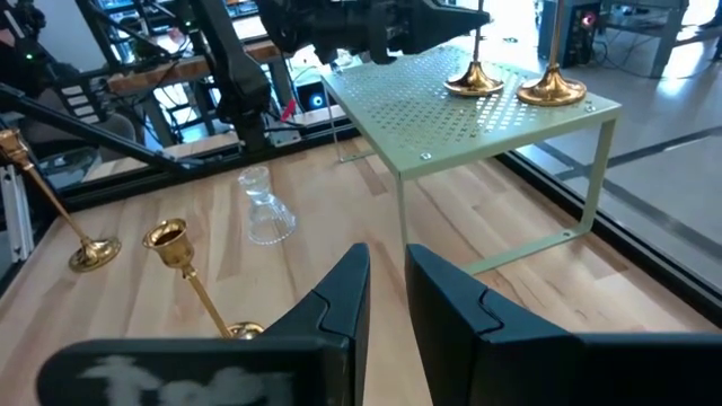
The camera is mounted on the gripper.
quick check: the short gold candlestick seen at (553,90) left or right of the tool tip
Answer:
Right.
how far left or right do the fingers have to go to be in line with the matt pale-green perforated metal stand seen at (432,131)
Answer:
Right by 61 millimeters.
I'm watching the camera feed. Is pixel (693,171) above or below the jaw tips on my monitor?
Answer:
Above.
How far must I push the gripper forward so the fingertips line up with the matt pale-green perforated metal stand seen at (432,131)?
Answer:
Around 263 millimeters.
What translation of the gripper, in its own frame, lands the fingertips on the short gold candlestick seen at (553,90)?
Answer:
Right by 183 millimeters, up by 31 millimeters and forward by 284 millimeters.
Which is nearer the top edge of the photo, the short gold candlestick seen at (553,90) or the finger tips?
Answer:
The short gold candlestick seen at (553,90).
